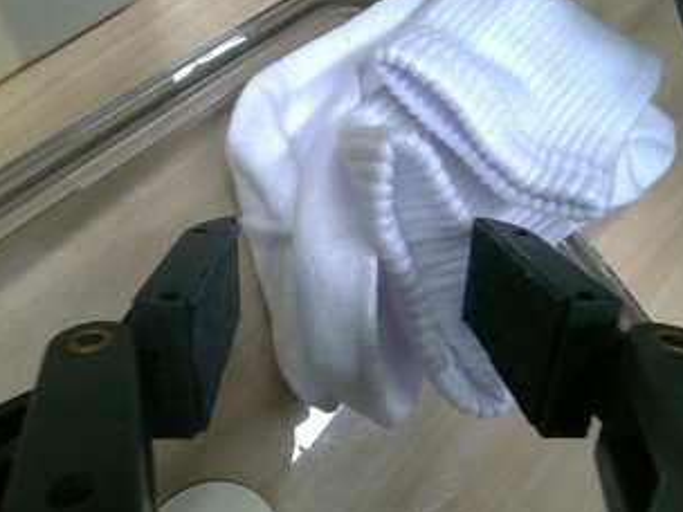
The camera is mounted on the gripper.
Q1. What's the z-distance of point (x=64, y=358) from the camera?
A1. 6.3 cm.

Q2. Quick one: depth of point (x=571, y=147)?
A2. 12.0 cm.

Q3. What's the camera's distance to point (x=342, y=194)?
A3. 9.6 cm.

